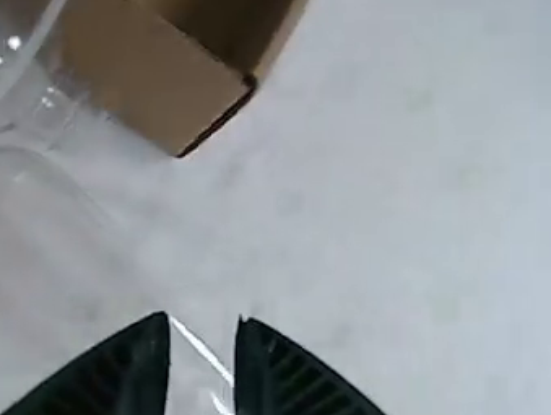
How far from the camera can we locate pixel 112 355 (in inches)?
4.82

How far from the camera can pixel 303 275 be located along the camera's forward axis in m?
0.256

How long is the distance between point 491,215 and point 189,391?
164 millimetres

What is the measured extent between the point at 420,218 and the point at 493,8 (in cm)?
14.3

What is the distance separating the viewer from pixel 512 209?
32.9 centimetres

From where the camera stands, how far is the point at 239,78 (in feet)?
0.687

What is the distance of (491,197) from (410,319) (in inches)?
3.13

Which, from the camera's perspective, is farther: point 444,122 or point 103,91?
point 444,122

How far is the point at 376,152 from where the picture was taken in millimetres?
302

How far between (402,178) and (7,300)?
168 mm

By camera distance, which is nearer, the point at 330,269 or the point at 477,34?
the point at 330,269

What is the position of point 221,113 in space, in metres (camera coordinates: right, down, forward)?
(-0.016, -0.029, 0.223)

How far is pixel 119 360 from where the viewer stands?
12.1 centimetres

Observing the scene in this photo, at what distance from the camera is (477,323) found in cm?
29.5

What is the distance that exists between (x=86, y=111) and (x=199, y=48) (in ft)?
0.153

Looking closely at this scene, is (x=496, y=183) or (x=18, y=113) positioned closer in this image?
(x=18, y=113)

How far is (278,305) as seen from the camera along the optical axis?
0.246 m

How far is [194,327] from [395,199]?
0.109 m

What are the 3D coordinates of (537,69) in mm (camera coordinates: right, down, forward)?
(131, -69, 380)

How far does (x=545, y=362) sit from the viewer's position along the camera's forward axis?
1.018 ft

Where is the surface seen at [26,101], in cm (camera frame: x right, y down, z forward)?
(-7.6, -3.2, 22.3)
